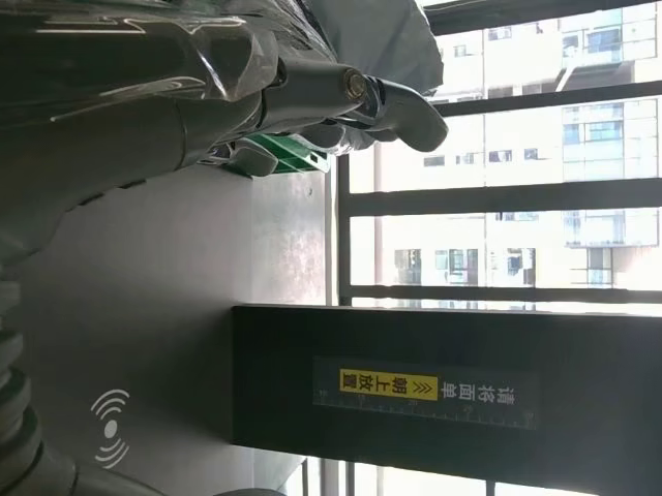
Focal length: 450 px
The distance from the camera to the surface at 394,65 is 19.1 in.
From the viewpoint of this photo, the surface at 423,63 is 18.9 in away.
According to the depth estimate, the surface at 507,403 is 15.3 in from the camera.
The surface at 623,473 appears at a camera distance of 14.1 in.
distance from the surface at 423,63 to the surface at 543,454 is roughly 15.7 in
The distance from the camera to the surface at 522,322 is 15.2 in.
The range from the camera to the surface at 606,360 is 14.4 in.
